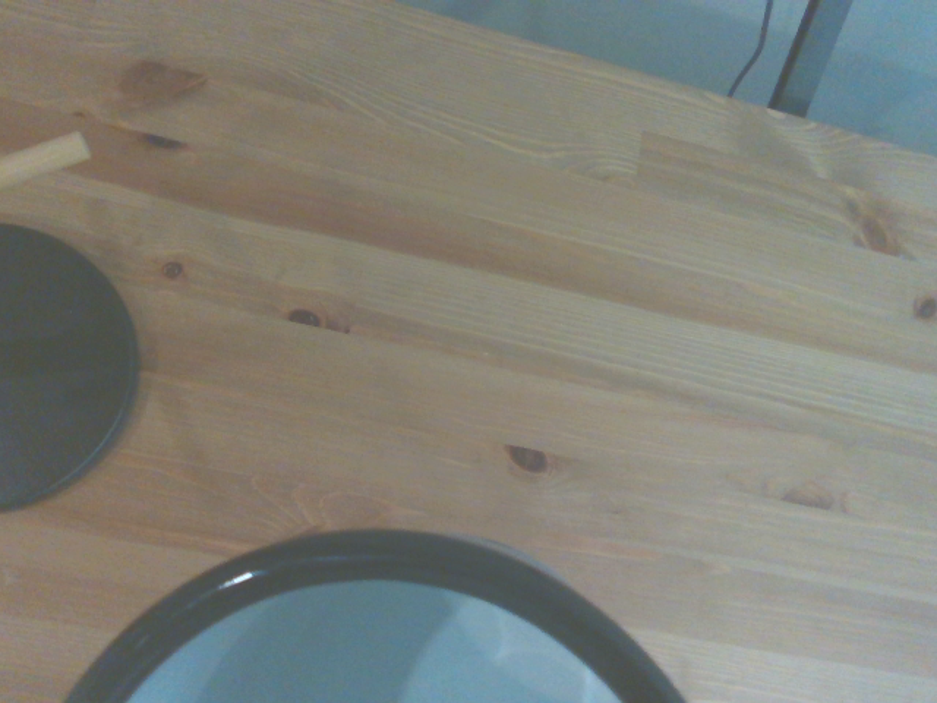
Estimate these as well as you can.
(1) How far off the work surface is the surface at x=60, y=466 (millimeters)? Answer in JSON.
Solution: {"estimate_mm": 16}
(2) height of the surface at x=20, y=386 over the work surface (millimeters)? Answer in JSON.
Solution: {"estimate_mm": 16}
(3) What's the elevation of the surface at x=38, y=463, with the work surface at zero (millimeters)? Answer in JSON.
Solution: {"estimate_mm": 16}
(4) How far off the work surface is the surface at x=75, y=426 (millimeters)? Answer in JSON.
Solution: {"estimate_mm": 16}
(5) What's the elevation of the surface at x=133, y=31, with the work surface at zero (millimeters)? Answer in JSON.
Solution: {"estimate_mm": 0}
